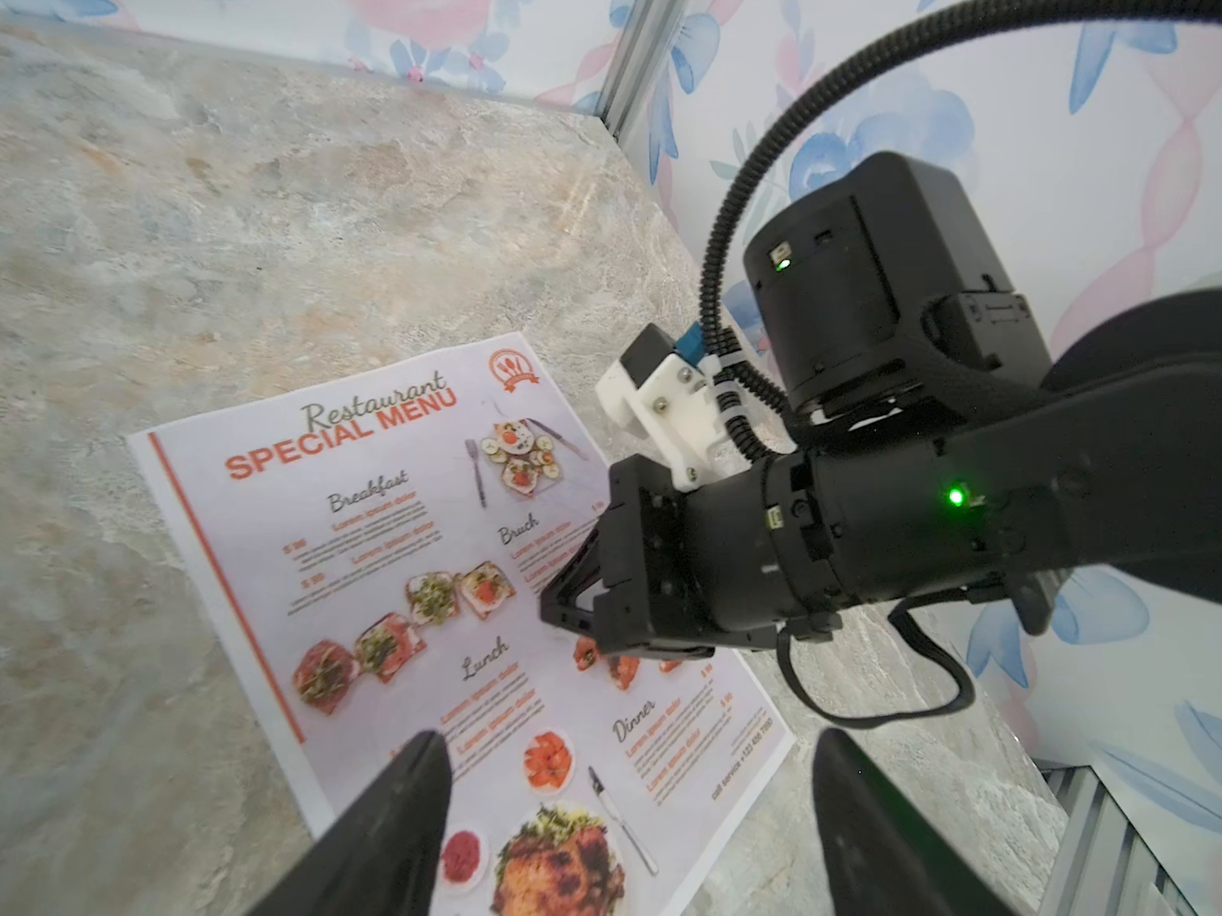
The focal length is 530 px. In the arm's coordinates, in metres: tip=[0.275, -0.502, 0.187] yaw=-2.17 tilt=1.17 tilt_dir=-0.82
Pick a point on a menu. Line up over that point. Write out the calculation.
Menu: at (381, 506)
Going straight down, the gripper lands at: (443, 824)
Gap right in the picture ≈ -0.057 m
Gap up in the picture ≈ 0.126 m
Picture right, in the arm's axes = (cos(yaw), sin(yaw)) = (cos(-2.17), sin(-2.17)) = (-0.564, -0.826)
Picture up, in the arm's axes = (-sin(yaw), cos(yaw)) = (0.826, -0.564)
Move = gap right · picture right + gap up · picture up = -0.057 · (-0.564, -0.826) + 0.126 · (0.826, -0.564) = (0.136, -0.024) m
New position = tip + move = (0.275, -0.502) + (0.136, -0.024) = (0.411, -0.526) m
Distance to move = √(0.136² + (-0.024)²) = 0.138 m
Lined up before moving (within 0.02 m)? 0.138 ≥ 0.02, so no
